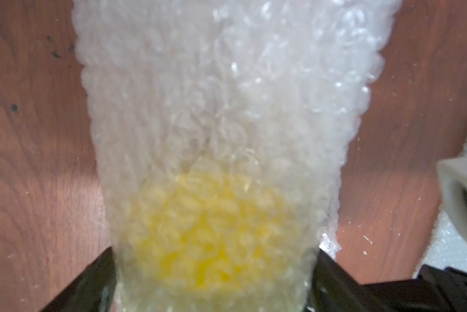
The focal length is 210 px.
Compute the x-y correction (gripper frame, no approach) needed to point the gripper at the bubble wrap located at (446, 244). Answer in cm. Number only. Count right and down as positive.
[27.0, 13.3]
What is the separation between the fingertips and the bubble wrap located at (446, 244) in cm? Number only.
31.7
